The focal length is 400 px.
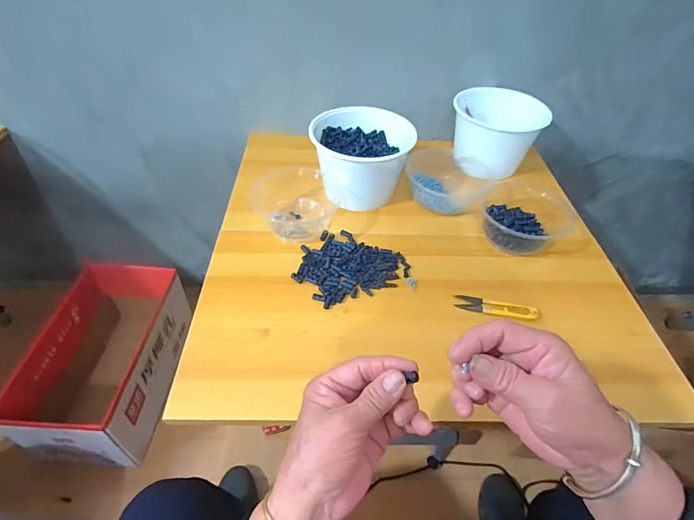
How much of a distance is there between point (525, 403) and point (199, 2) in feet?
2.383

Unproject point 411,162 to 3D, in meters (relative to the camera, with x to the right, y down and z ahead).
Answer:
(0.111, -0.169, 0.692)

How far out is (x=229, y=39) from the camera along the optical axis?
2.210 ft

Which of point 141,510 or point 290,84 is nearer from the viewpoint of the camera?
point 141,510

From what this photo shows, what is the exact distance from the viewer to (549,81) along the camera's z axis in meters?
0.713

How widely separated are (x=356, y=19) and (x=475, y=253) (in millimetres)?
421

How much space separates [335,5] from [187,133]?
0.378 metres

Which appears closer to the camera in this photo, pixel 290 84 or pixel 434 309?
pixel 434 309

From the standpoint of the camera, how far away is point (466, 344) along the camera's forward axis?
260 millimetres

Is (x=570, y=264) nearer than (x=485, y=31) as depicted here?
Yes

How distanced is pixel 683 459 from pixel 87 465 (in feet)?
3.838

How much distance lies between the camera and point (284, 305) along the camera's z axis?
0.510 m

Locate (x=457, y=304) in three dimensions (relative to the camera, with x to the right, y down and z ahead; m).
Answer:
(0.145, 0.058, 0.525)

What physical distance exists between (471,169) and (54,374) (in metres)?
0.912

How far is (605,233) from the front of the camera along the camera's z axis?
40.36 inches

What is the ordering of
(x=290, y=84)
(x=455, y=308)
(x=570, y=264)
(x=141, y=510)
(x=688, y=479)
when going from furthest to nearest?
(x=688, y=479) > (x=290, y=84) > (x=570, y=264) > (x=455, y=308) > (x=141, y=510)

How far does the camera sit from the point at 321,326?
49.6 centimetres

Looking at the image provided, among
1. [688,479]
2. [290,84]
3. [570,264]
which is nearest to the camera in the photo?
[570,264]

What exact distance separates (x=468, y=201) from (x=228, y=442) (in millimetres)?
662

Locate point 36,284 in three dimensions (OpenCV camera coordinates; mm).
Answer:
(-869, 67, 1110)

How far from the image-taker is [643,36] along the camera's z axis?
664 millimetres

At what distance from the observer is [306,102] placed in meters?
0.728

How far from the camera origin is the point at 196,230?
0.935 metres
